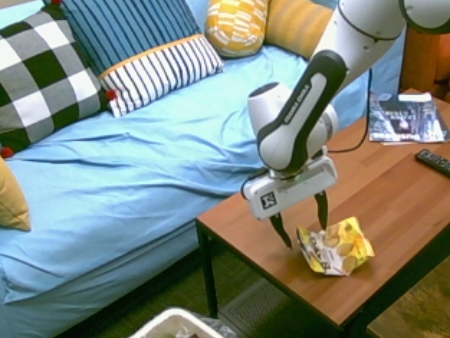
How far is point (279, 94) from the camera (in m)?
1.08
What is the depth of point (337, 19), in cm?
90.2
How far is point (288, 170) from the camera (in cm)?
100.5
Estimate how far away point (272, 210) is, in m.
1.17
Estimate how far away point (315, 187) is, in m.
1.20
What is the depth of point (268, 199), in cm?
115.4
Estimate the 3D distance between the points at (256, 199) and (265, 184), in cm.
3.3
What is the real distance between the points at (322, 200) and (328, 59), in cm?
41.4
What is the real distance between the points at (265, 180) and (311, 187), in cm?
10.4
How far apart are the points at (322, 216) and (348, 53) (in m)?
0.45
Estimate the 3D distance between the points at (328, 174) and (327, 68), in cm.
35.7
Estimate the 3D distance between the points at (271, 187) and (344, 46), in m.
0.37
